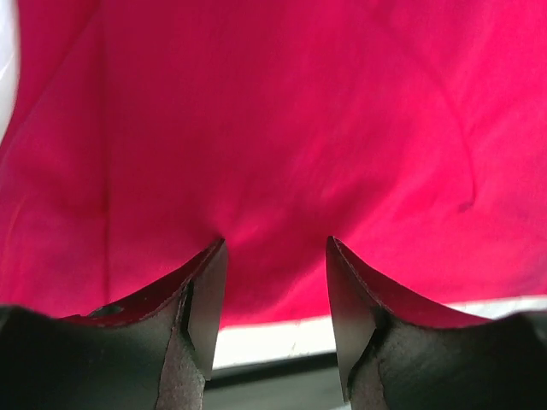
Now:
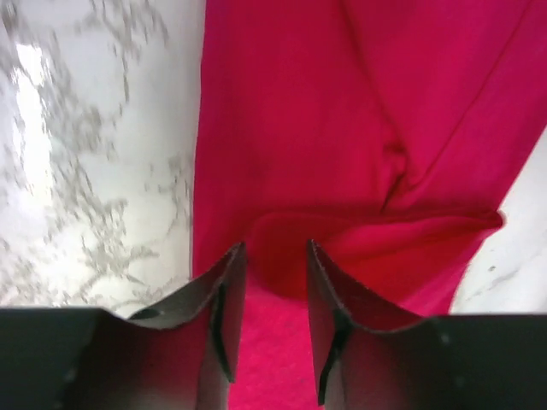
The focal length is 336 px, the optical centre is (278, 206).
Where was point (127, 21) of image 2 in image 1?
out of view
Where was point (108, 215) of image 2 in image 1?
out of view
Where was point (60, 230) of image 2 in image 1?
out of view
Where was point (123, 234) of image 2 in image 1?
out of view
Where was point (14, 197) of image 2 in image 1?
out of view
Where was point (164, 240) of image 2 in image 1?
out of view
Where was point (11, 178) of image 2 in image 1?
out of view
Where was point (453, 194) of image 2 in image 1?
out of view
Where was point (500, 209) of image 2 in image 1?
out of view
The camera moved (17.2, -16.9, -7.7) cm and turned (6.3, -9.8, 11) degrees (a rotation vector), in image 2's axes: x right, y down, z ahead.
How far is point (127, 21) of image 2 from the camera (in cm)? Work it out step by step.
In image 1: out of view, so can't triangulate
Depth by eye ≈ 12.5 cm
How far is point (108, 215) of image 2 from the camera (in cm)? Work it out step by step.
In image 1: out of view, so can't triangulate
Depth by eye ≈ 15.8 cm
